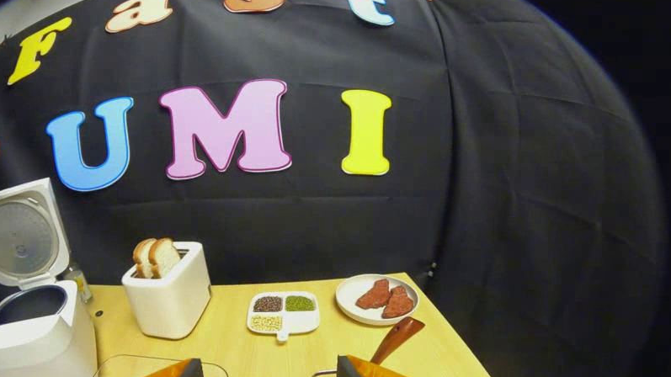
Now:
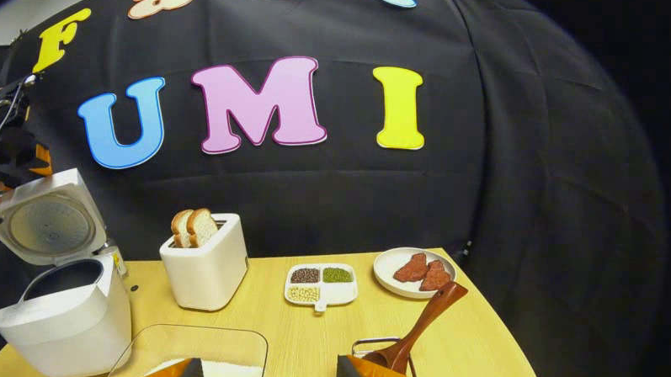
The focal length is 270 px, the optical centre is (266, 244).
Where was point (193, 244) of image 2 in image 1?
[155, 274]
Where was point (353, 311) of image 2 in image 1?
[315, 340]
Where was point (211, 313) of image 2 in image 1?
[175, 341]
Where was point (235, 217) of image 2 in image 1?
[197, 246]
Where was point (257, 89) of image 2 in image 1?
[224, 113]
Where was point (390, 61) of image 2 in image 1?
[360, 84]
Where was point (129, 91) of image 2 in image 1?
[97, 110]
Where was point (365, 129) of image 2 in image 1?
[331, 154]
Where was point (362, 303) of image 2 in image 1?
[324, 331]
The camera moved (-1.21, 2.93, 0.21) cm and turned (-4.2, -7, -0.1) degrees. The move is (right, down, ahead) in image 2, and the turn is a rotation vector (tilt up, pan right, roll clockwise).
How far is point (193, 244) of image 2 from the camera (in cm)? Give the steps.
Match in image 1: (155, 274)
Lens distortion: too large to triangulate
Estimated depth ≈ 51.6 cm
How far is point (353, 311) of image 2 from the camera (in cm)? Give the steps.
Match in image 1: (315, 340)
Lens distortion: too large to triangulate
Estimated depth ≈ 48.9 cm
